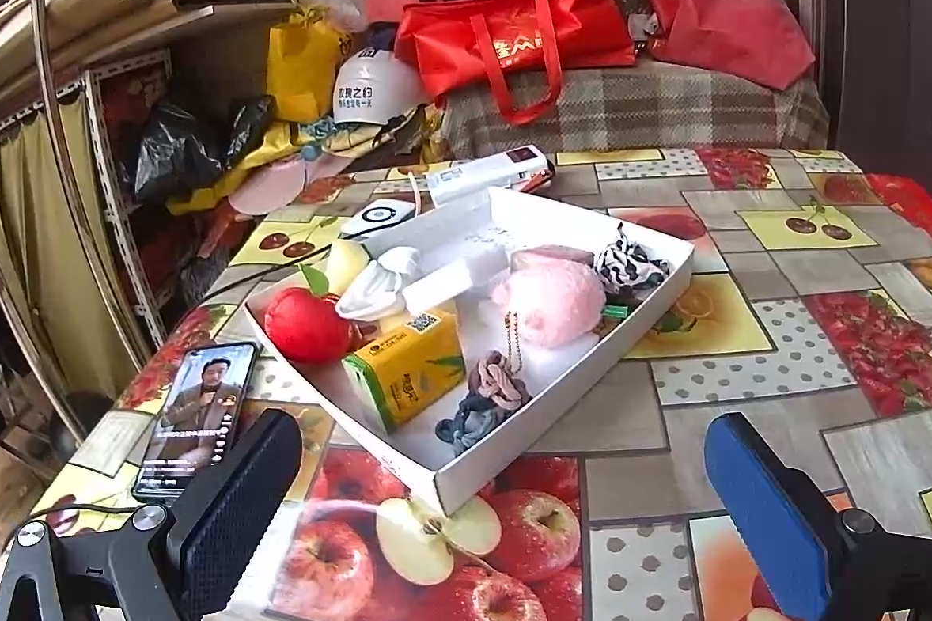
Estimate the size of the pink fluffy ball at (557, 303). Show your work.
Physical size: about 5.5 cm
Edges: (530, 267), (580, 335)
Size in the image = sqrt((580 - 530)^2 + (335 - 267)^2) = 84 px
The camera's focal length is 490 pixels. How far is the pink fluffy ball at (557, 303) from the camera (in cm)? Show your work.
Distance from the camera = focal length * physical size / size in the image = 490 * 5.5 / 84 = 32.1 cm
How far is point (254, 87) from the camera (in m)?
1.068
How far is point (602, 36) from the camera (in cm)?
75.9
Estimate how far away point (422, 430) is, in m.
0.290
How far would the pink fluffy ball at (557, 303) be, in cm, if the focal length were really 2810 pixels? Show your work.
Distance from the camera = focal length * physical size / size in the image = 2810 * 5.5 / 84 = 184.0 cm
